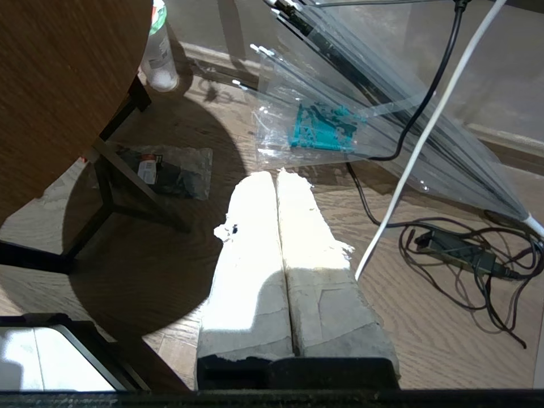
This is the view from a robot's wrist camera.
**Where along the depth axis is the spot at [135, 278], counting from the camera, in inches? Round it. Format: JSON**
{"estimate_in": 25}

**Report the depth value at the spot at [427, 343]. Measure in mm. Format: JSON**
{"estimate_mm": 651}

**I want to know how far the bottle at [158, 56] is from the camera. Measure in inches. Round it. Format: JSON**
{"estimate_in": 26}

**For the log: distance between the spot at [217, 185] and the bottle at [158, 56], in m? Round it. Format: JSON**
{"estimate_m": 0.27}

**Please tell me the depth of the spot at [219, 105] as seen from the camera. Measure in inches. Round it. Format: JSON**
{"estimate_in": 29}

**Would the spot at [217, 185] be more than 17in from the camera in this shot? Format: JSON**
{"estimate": true}

